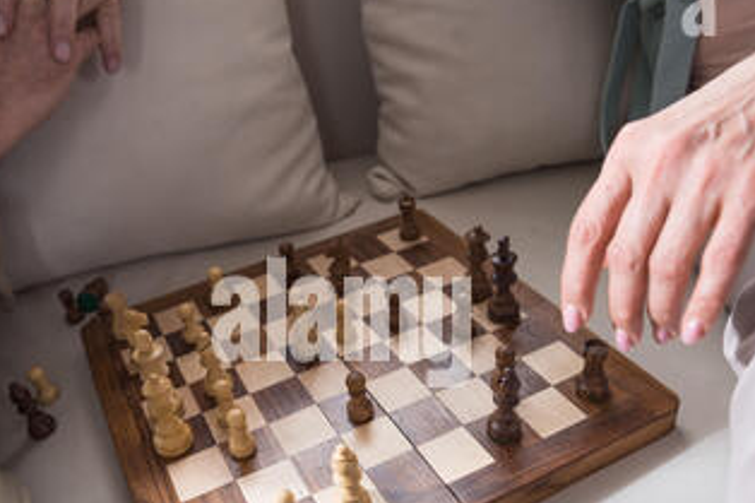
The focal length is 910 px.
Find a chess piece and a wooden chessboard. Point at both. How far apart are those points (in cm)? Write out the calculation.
Chess piece: at (506, 400), depth ≈ 59.5 cm
Wooden chessboard: at (390, 448), depth ≈ 60.6 cm
Offset in the image plane ≈ 8.2 cm
Depth offset = 60.6 - 59.5 = 1.1 cm
Distance = √(offset in the image plane² + depth offset²) = √(8.2² + 1.1²) = 8.3 cm
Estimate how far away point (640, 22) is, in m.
0.746
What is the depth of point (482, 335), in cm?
69.0
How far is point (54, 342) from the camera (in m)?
0.754
